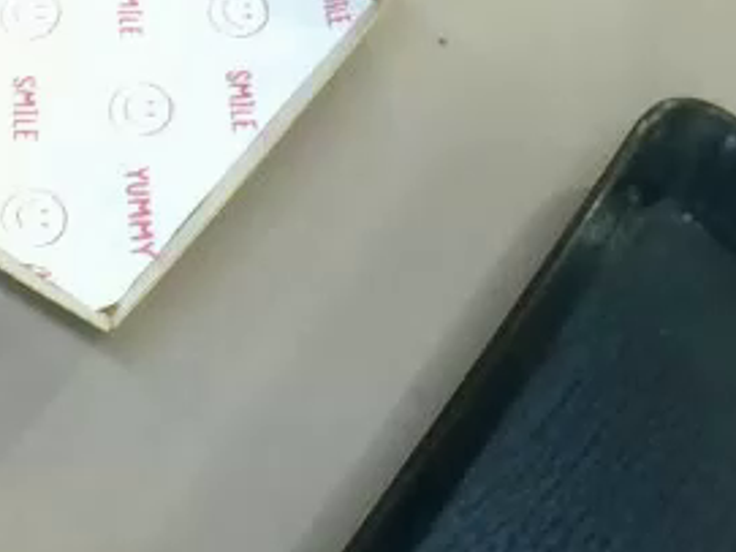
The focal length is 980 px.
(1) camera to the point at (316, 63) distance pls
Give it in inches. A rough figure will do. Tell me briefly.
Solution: The depth of the point at (316, 63) is 11 inches.
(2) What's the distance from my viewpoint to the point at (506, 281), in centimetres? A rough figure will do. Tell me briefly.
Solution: The camera is separated from the point at (506, 281) by 28 centimetres.
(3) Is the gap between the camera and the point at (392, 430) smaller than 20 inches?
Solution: Yes
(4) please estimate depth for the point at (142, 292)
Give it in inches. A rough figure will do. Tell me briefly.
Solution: From the viewpoint of this photo, the point at (142, 292) is 10 inches away.
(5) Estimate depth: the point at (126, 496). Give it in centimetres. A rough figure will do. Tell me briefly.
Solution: The point at (126, 496) sits 24 centimetres from the camera.
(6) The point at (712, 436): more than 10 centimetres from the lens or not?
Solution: Yes
